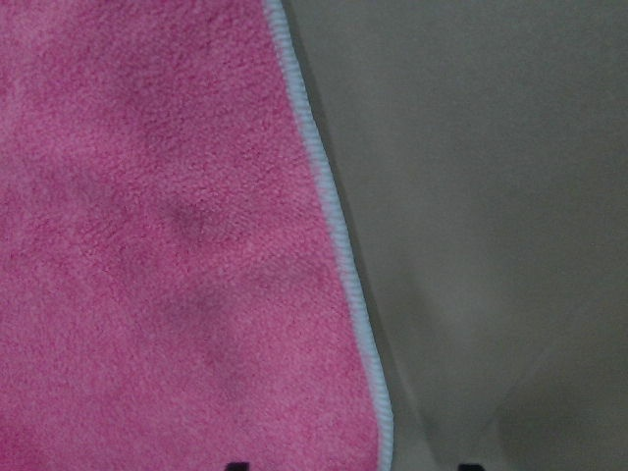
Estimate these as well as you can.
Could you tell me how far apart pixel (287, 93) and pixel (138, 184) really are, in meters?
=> approximately 0.069 m
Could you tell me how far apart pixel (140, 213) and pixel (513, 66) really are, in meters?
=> approximately 0.142 m
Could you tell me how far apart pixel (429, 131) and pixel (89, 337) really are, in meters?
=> approximately 0.164 m
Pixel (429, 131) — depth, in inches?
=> approximately 5.7 in
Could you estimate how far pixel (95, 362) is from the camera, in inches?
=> approximately 7.8 in
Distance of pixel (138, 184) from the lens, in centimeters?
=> approximately 17.6 cm
